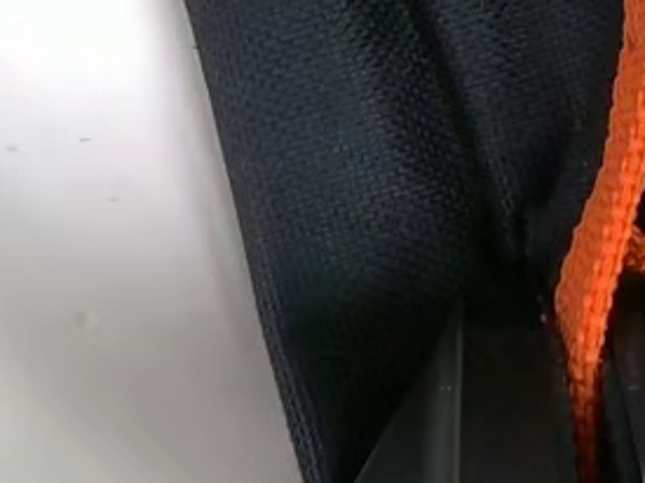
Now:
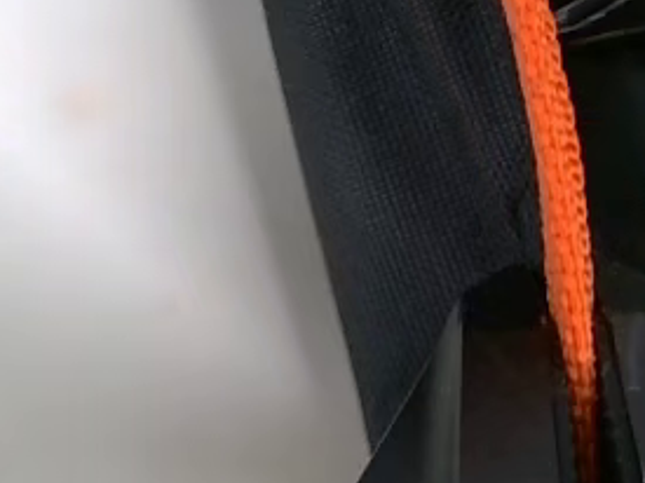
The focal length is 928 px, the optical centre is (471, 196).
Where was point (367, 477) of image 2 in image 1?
on the gripper
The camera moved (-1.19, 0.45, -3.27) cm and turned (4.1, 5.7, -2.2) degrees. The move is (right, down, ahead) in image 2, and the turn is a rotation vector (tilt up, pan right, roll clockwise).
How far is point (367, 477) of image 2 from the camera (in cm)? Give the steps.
Match in image 1: it moves with the camera, so can't triangulate
Estimated depth ≈ 6.6 cm
